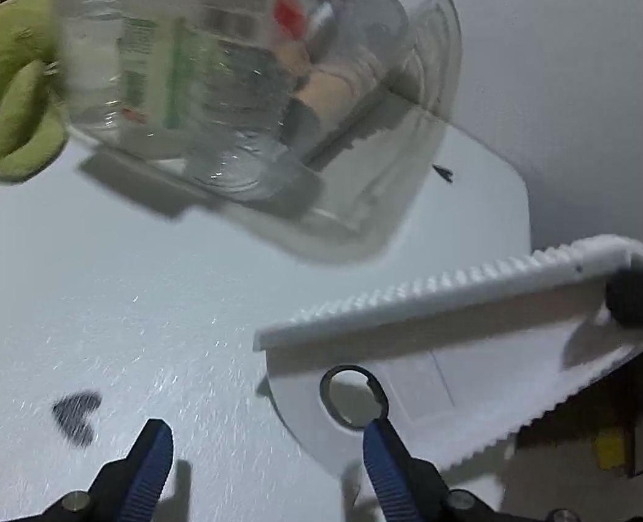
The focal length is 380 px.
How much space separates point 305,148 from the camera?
0.236m

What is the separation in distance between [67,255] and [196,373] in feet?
0.283

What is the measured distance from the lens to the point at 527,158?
1.350 feet

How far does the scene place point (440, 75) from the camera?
0.400 meters

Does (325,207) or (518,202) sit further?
(518,202)

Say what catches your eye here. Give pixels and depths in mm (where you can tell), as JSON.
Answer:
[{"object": "clear container", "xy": [257, 63]}, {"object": "tabletop", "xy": [146, 302], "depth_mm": 148}]

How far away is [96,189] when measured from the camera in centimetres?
17.7

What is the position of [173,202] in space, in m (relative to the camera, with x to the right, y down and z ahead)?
(-0.077, -0.033, 0.188)

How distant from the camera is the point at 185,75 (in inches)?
6.29

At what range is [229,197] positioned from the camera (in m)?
0.202

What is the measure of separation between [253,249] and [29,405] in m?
0.126

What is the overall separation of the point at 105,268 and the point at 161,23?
0.387 ft

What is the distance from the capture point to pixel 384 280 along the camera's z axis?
20.1 centimetres

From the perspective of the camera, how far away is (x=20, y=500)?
81 mm

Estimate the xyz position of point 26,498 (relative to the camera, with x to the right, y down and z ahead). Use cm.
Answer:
(-10.3, 8.0, 8.2)

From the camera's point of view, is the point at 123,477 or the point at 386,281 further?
the point at 386,281

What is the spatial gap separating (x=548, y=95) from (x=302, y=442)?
0.440m

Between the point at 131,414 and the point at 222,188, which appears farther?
the point at 222,188
